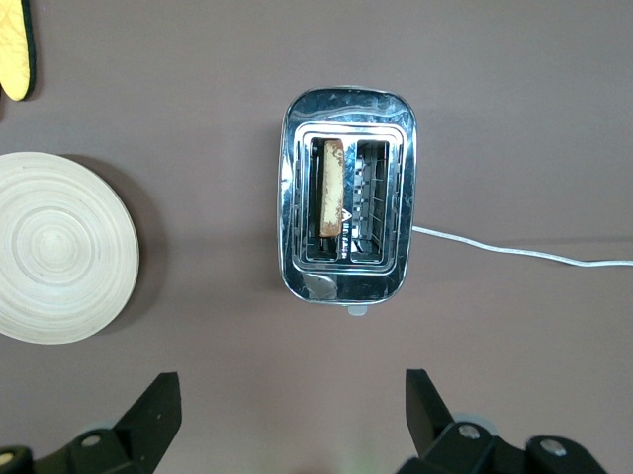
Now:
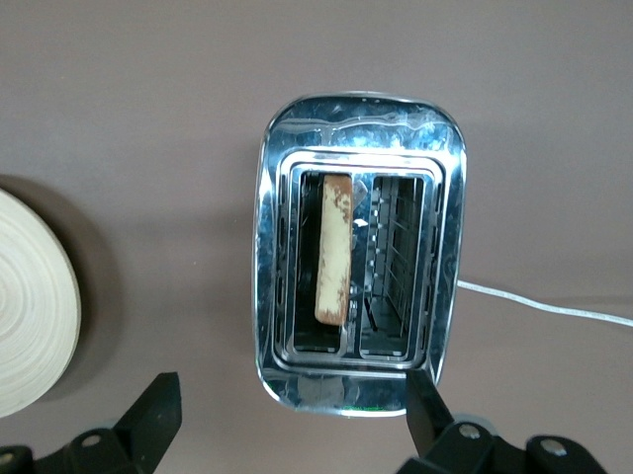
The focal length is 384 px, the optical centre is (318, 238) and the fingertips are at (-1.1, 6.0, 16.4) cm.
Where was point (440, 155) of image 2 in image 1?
[399, 125]
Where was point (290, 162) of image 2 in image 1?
[302, 132]
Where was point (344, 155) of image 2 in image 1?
[338, 127]
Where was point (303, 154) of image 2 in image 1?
[311, 126]
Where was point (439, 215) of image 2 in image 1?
[400, 165]
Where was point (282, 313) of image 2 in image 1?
[298, 234]
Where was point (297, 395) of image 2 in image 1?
[309, 290]
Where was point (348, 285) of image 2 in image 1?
[342, 206]
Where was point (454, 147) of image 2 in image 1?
[408, 120]
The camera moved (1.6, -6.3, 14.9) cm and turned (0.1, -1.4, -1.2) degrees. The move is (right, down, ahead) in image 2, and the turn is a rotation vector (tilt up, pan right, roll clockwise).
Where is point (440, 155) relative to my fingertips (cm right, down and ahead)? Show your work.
Same point in image 1: (399, 125)
Lens distortion: small
Corrected for the turn = (399, 125) rotated by (-0.1, 1.4, 1.2) degrees = (411, 127)
Parallax in x = 411 - 440 = -29 px
Pixels from centre = 411 - 318 = 93 px
Depth = (focal length · move right - pixels from centre · move ahead) / parallax = (384 · 1.6 - 93 · 14.9) / (-29) = (614.4 - 1385.7) / (-29) = -771.3 / (-29) = 26.6 cm
Right of the camera = (x - centre x) · depth / focal length = (440 - 318) · 26.6 / 384 = 8.5 cm
Down from the camera = (y - centre y) · depth / focal length = (155 - 238) · 26.6 / 384 = -5.7 cm
From the fingertips = (right, down, depth) - fingertips = (8.5, -5.7, 26.6) - (-1.1, 6.0, 16.4) = (9.6, -11.7, 10.2) cm
If I closed now, would that point be between the fingertips? no
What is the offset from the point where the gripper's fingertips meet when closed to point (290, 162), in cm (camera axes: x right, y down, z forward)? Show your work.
Same point in image 1: (302, 132)
Lens distortion: small, but the shift is too small to rely on once the turn is undone
Depth ≈ 27.1 cm
Right of the camera = (x - centre x) · depth / focal length = (290 - 318) · 27.1 / 384 = -2.0 cm
Down from the camera = (y - centre y) · depth / focal length = (162 - 238) · 27.1 / 384 = -5.4 cm
From the fingertips = (right, down, depth) - fingertips = (-2.0, -5.4, 27.1) - (-1.1, 6.0, 16.4) = (-0.9, -11.4, 10.7) cm
If I closed now, would that point be between the fingertips? no
